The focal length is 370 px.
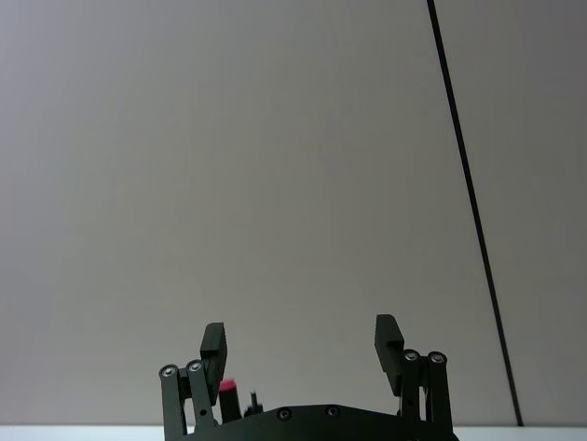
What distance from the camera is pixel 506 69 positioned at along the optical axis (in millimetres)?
237

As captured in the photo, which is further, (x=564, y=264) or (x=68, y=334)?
(x=68, y=334)

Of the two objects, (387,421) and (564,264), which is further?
(564,264)

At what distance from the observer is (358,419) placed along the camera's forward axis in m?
0.106

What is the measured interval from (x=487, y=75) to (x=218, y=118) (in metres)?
0.204

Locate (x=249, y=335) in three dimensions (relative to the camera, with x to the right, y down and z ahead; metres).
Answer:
(-0.047, 0.120, 0.385)

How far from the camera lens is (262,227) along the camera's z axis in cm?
33.4

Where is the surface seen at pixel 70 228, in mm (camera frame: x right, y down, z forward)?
(-252, 9, 411)

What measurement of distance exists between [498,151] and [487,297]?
0.385 ft

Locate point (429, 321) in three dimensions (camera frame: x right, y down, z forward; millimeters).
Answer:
(117, 87, 315)

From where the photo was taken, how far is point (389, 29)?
24.9 cm

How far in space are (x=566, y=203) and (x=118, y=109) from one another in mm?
372

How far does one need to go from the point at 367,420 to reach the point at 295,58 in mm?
247

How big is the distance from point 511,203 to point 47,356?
23.49 inches

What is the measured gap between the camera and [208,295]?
383mm

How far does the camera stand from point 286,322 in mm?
364

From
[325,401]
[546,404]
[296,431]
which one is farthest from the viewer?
[325,401]

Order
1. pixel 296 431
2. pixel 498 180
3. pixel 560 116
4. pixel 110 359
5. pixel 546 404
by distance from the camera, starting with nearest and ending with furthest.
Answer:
pixel 296 431, pixel 560 116, pixel 498 180, pixel 546 404, pixel 110 359

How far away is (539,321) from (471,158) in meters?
0.142

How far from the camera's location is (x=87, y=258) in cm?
41.8

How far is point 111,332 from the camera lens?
0.450m

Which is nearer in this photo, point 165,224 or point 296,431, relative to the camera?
point 296,431

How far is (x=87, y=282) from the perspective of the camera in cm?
43.2
